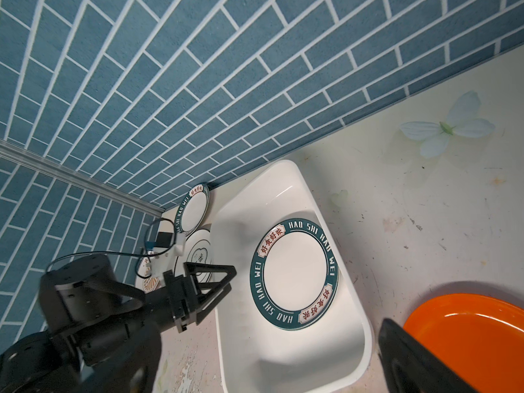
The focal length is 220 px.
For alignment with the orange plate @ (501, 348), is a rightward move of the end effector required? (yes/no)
yes
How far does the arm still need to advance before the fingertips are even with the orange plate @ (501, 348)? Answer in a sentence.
The fingertips would come level with the orange plate @ (501, 348) after a forward move of 7.8 centimetres.
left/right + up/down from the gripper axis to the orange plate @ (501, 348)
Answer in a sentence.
The sideways and vertical offset from the gripper's axis to the orange plate @ (501, 348) is 24.7 centimetres to the right and 13.9 centimetres down.
